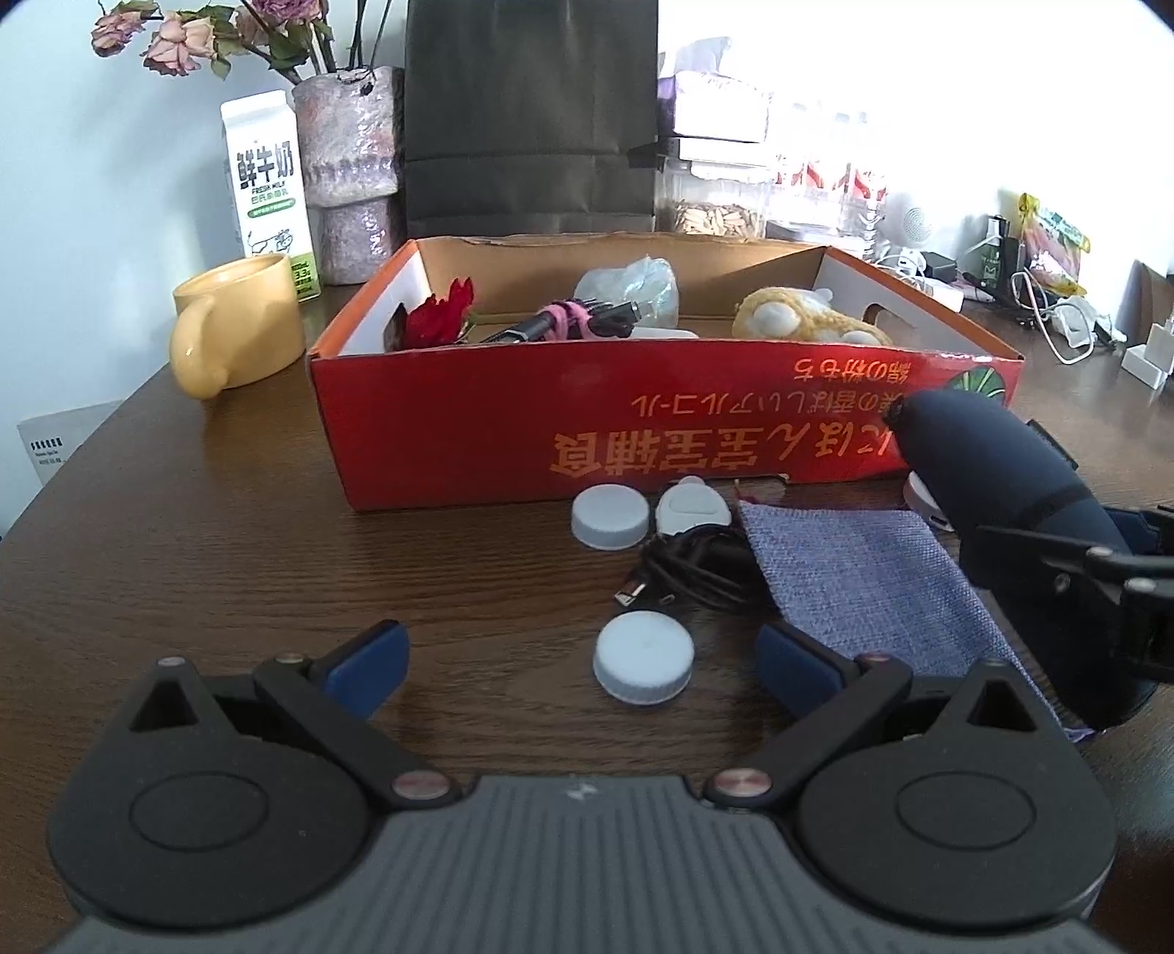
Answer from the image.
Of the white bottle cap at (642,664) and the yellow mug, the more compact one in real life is the white bottle cap.
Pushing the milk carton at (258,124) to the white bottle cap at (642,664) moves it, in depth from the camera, closer
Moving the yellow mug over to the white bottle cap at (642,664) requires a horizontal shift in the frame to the right.
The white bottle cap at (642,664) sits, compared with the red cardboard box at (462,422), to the right in the photo.
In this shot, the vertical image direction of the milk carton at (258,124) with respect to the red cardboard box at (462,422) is up.
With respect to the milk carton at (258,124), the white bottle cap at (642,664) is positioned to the right in the frame.
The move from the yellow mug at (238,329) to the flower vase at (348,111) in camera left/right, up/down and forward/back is 0.0 inches right, 10.5 inches up and 4.1 inches forward.
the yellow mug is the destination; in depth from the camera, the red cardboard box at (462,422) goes farther
